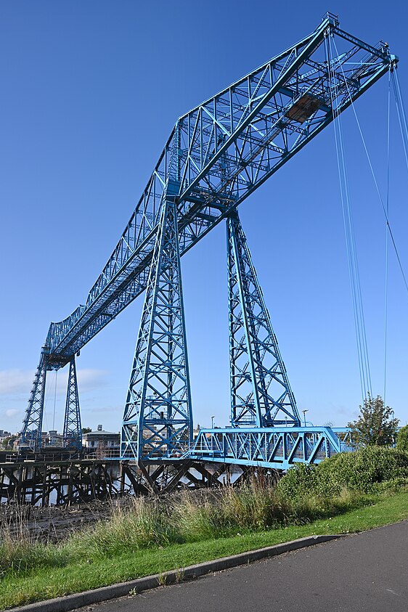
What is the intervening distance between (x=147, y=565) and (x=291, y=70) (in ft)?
63.7

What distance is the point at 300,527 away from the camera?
7.07 metres

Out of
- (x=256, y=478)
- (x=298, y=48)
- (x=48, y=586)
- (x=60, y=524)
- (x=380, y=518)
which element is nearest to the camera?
(x=48, y=586)

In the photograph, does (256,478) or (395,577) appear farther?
(256,478)

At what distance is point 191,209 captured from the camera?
26.1 meters

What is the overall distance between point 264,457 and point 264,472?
2.08m

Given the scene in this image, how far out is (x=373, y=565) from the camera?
5.22 meters

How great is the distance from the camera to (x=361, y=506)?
346 inches

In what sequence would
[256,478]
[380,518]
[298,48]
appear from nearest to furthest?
[380,518] < [256,478] < [298,48]

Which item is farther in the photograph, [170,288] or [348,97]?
[170,288]

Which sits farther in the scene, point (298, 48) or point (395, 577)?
point (298, 48)

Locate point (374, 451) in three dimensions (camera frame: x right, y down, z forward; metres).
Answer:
(4.59, 3.92, 11.21)

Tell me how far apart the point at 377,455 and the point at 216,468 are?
44.3ft

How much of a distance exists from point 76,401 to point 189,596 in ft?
161

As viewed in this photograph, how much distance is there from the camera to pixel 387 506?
8505 millimetres

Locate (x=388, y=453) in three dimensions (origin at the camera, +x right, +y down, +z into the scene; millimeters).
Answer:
(4981, 3974, 11257)

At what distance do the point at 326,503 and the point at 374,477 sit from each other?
3161 mm

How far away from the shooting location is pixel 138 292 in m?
36.6

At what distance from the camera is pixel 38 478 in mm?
27669

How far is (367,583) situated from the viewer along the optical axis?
4664 millimetres

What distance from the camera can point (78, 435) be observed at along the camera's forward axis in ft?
169

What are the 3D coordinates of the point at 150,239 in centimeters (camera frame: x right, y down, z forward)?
(-369, -461, 2906)

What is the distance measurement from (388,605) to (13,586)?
4.10 m
